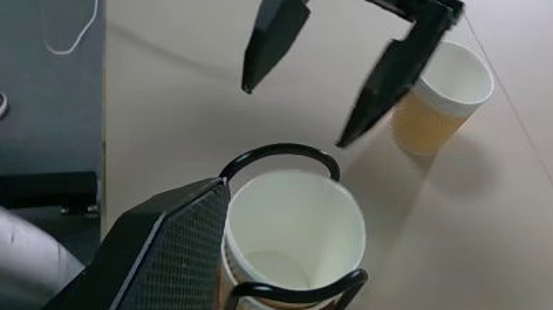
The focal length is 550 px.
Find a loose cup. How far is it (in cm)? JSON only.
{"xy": [442, 99], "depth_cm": 42.5}
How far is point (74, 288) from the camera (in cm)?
6.6
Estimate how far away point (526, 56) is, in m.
0.646
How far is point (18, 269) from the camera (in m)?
0.512
